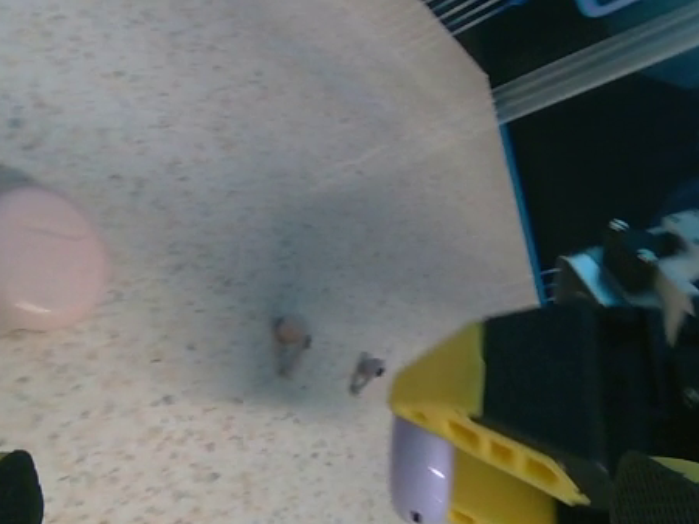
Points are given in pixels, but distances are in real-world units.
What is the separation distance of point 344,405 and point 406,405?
15.0 cm

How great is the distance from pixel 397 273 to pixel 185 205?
7.91 inches

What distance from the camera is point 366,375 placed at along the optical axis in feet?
1.169

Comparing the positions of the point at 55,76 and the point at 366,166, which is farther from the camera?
the point at 366,166

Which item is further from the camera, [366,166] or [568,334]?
[366,166]

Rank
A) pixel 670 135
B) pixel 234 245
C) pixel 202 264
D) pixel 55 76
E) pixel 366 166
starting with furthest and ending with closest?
pixel 670 135 → pixel 366 166 → pixel 234 245 → pixel 202 264 → pixel 55 76

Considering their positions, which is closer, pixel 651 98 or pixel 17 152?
pixel 17 152

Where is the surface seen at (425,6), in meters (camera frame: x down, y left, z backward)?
(-0.288, -0.085, -0.688)

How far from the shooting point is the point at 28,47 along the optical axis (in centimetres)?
22.5

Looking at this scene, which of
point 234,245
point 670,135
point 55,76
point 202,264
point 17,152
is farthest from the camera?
point 670,135

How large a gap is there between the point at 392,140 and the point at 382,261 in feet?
0.414

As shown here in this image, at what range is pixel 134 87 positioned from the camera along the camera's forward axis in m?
0.268

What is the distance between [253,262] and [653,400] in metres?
0.192

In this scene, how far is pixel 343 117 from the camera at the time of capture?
437 mm

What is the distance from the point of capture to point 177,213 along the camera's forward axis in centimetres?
26.9

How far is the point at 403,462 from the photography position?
195 millimetres

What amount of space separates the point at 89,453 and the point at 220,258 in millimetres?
112

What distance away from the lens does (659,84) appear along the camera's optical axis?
78.4 centimetres

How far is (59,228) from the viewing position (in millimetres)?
194

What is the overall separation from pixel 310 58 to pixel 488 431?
1.042 feet

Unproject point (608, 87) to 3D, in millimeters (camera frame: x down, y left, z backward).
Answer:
(-232, -344, -819)

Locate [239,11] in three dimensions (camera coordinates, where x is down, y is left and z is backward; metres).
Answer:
(-0.150, 0.066, -0.359)

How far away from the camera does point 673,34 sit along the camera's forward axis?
764 mm
